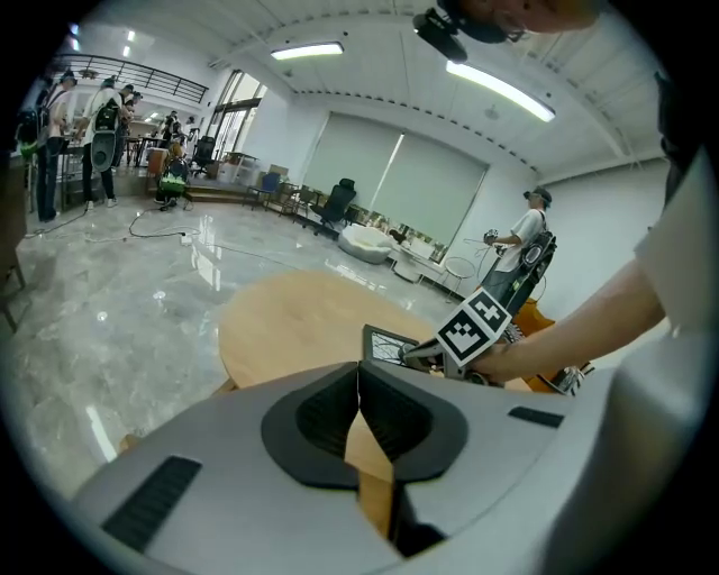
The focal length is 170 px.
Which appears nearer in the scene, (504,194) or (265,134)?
(504,194)

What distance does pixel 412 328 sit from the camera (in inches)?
19.38

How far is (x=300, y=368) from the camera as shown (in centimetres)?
24.2

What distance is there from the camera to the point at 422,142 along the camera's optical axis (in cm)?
253.1

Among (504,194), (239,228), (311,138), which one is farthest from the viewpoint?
(311,138)

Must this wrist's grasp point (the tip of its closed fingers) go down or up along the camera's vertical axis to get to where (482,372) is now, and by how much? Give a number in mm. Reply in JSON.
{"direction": "down", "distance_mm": 73}

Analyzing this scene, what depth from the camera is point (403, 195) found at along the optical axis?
9.685ft

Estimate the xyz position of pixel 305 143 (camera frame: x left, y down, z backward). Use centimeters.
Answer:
(109.2, -294.9, -291.6)

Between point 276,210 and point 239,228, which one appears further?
point 276,210

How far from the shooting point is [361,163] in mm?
2953

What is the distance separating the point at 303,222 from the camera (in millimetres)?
3189

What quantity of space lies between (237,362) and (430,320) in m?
1.79

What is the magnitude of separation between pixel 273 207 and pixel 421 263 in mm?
3140

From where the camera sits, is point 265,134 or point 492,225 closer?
point 492,225

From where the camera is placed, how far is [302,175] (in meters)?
3.24

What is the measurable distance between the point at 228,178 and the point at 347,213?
2777 millimetres

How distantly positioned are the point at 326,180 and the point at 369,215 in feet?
3.92

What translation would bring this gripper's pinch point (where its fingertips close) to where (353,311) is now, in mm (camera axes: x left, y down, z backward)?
(17, 26, -336)

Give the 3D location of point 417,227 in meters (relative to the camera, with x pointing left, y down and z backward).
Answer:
(-1.164, -1.049, -3.062)

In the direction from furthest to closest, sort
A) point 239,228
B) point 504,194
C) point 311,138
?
point 311,138 → point 504,194 → point 239,228

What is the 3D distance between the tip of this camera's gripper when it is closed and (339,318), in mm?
294

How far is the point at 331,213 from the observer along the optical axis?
9.369ft

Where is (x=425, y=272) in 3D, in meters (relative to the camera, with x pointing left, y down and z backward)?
(-1.289, -0.182, -3.048)

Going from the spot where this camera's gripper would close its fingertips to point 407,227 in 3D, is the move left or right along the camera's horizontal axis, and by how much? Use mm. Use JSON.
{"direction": "right", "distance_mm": 971}

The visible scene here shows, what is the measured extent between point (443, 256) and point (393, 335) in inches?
125.03

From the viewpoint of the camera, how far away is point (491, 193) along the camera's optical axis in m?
2.36

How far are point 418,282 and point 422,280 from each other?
35.6 centimetres
